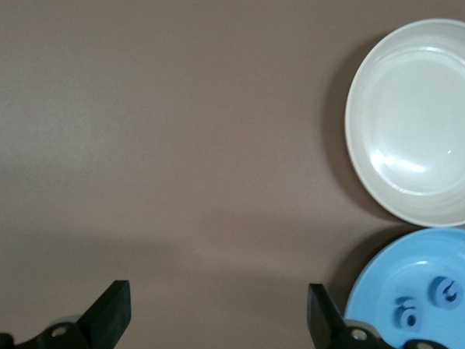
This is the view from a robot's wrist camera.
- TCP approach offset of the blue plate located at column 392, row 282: 0.131 m.
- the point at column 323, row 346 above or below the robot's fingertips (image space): Below.
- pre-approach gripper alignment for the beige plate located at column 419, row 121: Right: 0.194 m, up: 0.112 m.
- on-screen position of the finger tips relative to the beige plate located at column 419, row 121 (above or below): Below.
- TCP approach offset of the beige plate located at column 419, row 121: 0.151 m.
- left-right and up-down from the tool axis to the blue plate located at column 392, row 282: Right: 0.164 m, down: 0.048 m.
